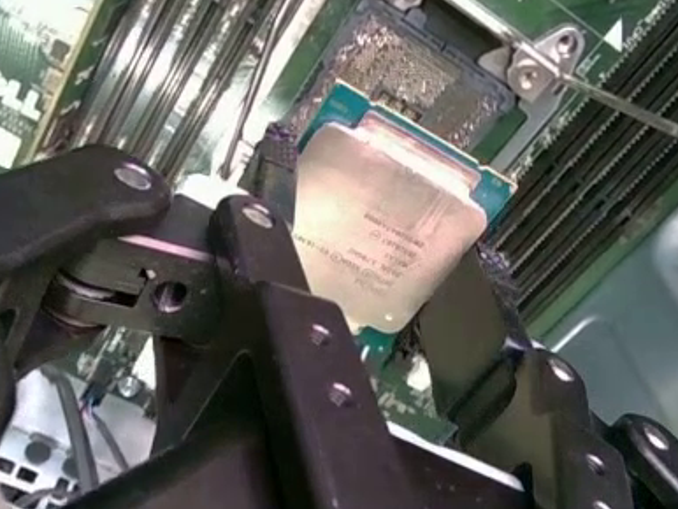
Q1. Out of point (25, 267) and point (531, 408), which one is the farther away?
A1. point (531, 408)

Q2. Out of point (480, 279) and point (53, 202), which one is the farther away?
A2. point (480, 279)

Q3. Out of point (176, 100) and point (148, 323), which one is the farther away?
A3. point (176, 100)

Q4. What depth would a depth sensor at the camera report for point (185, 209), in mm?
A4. 113

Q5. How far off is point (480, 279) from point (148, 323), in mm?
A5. 70

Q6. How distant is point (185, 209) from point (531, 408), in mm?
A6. 64

